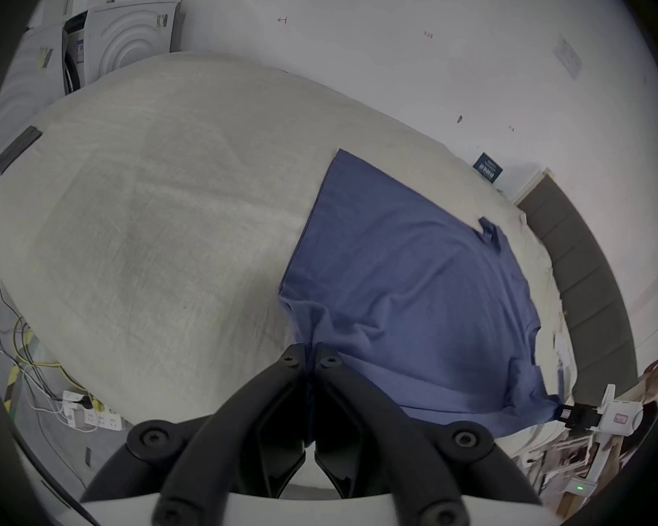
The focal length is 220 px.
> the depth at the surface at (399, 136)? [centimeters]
68.8 cm
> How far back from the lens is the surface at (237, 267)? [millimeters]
228 mm
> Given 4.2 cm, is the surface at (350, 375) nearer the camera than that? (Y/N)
N
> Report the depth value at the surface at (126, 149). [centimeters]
23.2 cm
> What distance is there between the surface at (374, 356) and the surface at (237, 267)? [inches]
7.1 in
